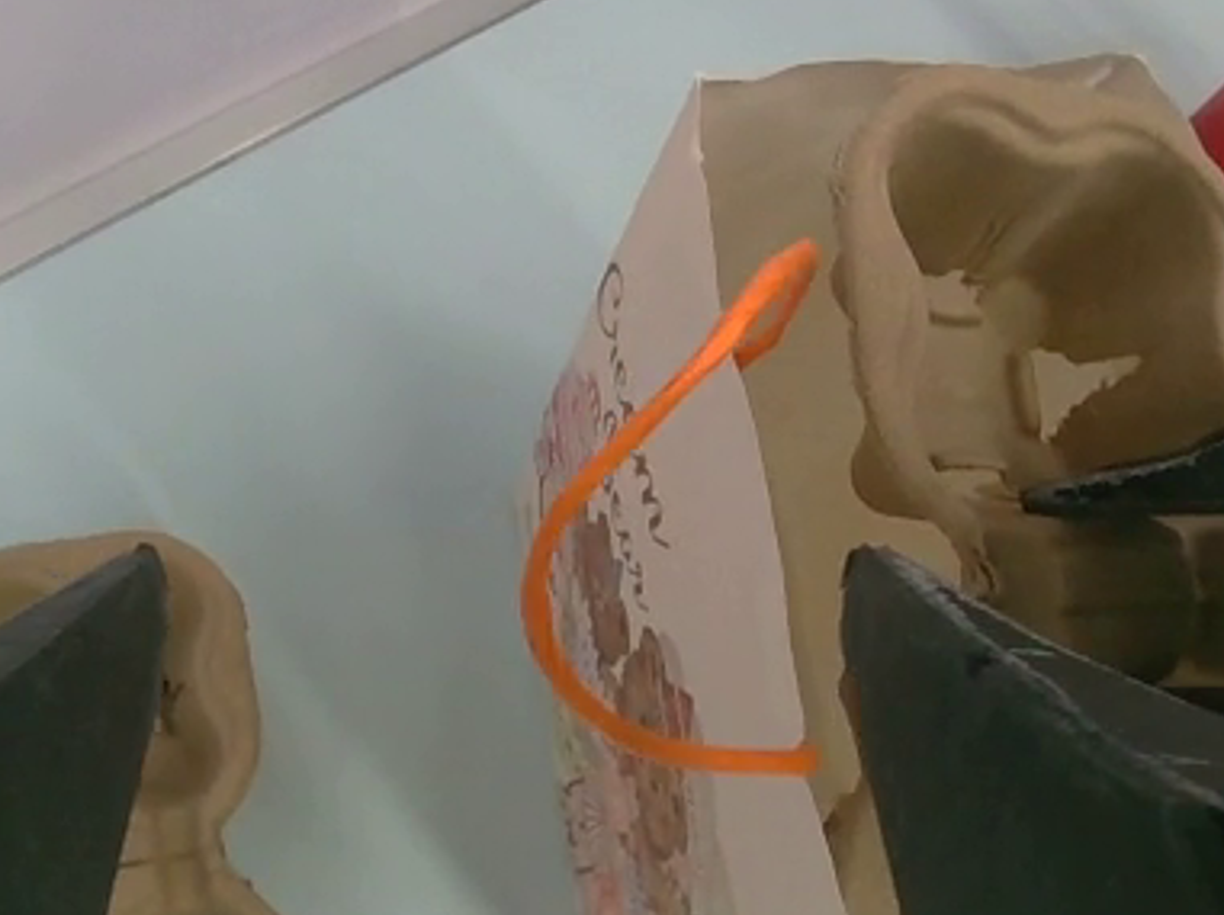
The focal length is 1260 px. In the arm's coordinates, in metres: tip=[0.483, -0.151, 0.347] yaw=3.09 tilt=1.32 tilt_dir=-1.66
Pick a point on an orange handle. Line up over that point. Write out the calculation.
Orange handle: at (769, 303)
Where the gripper would land: (384, 876)
Error right in the image ~ 0.060 m
Error up in the image ~ 0.077 m
Image right, in the arm's axes = (cos(yaw), sin(yaw)) = (cos(3.09), sin(3.09)) = (-0.999, 0.052)
Image up, in the arm's axes = (-sin(yaw), cos(yaw)) = (-0.052, -0.999)
Move = error right * image right + error up * image up = 0.060 * (-0.999, 0.052) + 0.077 * (-0.052, -0.999) = (-0.064, -0.074) m
Target = tip + move = (0.483, -0.151) + (-0.064, -0.074) = (0.419, -0.225) m
Length of the move = sqrt((-0.064)**2 + (-0.074)**2) = 0.098 m
Already lined up (within 0.02 m)? 0.098 >= 0.02, so no
